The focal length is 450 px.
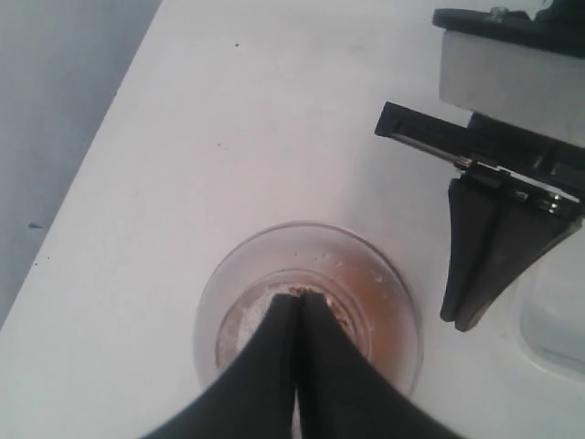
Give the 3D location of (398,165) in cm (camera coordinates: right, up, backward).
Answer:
(8.6, 2.7, -36.2)

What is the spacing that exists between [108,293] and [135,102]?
198 millimetres

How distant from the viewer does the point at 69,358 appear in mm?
405

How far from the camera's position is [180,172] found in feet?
1.409

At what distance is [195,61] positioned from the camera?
0.470 meters

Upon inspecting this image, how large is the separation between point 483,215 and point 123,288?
332 millimetres

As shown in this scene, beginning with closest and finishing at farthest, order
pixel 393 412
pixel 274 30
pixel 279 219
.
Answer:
pixel 393 412, pixel 279 219, pixel 274 30

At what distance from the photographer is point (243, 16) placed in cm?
46.8

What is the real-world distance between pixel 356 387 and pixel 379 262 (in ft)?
0.893

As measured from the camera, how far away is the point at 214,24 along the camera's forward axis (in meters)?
0.478

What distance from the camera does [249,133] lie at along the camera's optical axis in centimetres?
41.8

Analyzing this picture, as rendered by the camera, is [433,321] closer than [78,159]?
Yes

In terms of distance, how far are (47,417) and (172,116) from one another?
0.961ft

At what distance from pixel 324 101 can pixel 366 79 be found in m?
0.041

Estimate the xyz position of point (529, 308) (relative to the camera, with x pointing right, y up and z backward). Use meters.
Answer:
(0.157, -0.072, -0.300)

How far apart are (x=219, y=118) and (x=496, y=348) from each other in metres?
0.302

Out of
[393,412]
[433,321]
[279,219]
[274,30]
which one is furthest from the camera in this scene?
[274,30]

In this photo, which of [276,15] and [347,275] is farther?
[276,15]

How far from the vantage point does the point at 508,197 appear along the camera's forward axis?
0.569 ft

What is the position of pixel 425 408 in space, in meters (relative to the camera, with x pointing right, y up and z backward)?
(0.089, -0.139, -0.303)

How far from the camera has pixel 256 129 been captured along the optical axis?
41.7 cm

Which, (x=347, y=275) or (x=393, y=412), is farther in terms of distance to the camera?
(x=347, y=275)

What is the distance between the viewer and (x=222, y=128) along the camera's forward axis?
43.0 centimetres
